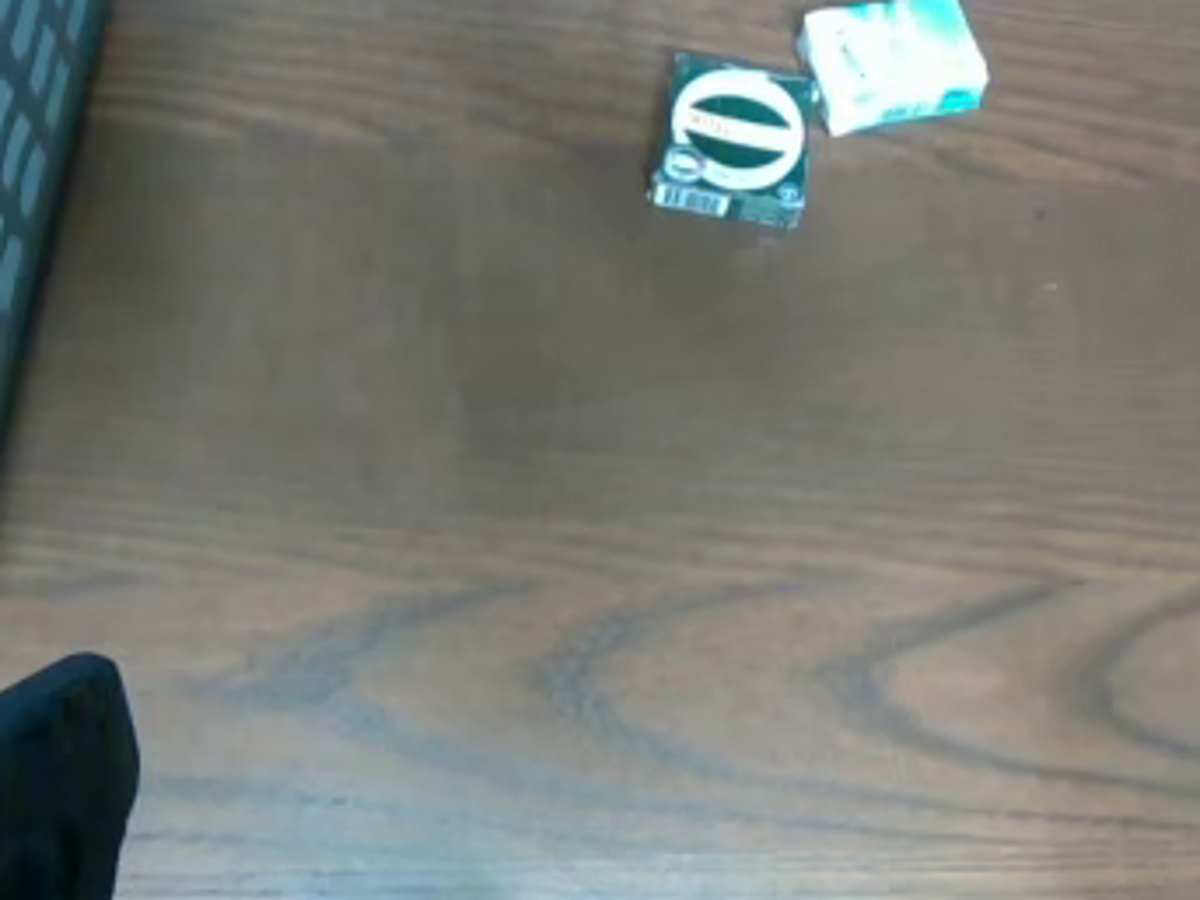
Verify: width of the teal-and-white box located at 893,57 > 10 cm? no
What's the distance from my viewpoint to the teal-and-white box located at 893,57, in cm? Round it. Estimated at 49 cm.
